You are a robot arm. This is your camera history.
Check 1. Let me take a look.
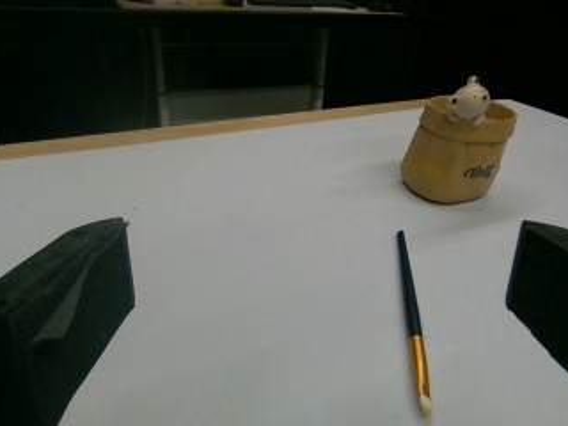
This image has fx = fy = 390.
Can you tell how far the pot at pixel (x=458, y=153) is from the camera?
0.32 m
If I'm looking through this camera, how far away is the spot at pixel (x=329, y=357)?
0.20 m
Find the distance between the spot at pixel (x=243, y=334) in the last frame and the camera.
0.21 m
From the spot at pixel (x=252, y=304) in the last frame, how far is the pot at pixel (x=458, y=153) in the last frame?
0.21 m
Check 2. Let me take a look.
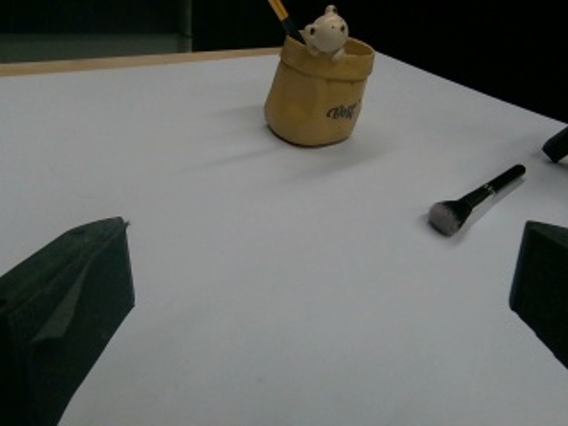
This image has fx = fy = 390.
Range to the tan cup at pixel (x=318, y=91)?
0.30 m
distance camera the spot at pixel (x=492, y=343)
0.19 m
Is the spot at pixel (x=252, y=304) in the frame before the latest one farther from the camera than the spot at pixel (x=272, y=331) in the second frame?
yep
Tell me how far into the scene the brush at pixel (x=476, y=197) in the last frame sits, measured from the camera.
0.28 m
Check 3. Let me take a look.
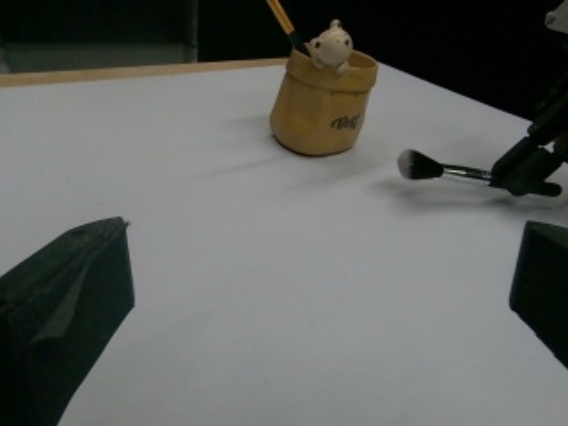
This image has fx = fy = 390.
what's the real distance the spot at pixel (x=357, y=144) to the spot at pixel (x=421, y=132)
0.10 m
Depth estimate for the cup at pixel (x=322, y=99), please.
0.31 m
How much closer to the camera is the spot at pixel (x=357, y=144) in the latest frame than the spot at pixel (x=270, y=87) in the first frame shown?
1.40 m
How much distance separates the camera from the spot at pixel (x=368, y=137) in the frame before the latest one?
0.37 m
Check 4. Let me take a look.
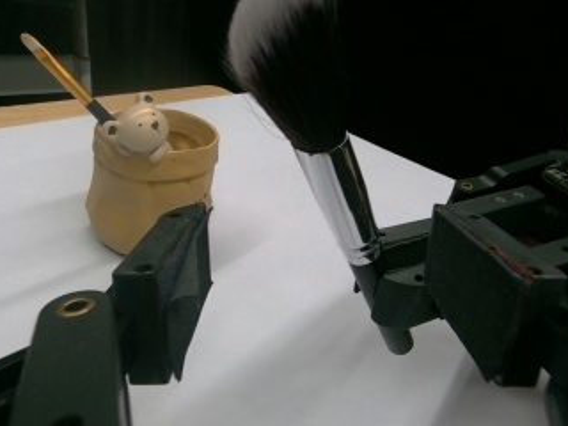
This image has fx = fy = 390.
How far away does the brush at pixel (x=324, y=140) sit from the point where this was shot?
0.08 m
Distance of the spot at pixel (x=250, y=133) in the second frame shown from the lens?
0.33 m
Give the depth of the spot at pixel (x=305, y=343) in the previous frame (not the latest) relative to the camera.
0.18 m
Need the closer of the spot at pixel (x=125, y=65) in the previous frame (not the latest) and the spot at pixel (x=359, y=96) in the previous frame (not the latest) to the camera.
the spot at pixel (x=359, y=96) in the previous frame (not the latest)
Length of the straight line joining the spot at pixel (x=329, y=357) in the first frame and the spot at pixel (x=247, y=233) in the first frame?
0.12 m
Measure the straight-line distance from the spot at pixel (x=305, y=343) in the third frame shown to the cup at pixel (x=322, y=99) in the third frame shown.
0.20 m
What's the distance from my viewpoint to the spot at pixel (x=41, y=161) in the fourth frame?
0.33 m
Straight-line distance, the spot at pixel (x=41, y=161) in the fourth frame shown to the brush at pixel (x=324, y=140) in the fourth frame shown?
0.33 m
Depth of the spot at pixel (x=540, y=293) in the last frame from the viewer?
0.07 m
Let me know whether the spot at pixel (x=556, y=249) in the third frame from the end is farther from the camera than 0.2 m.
nope
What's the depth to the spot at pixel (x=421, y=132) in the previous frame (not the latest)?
0.43 m
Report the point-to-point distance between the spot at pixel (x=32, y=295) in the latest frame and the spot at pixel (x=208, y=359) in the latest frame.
0.11 m
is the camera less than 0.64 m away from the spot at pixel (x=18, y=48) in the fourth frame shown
nope
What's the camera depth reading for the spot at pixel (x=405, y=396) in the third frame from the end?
0.16 m
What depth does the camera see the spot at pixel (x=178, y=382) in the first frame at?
0.18 m
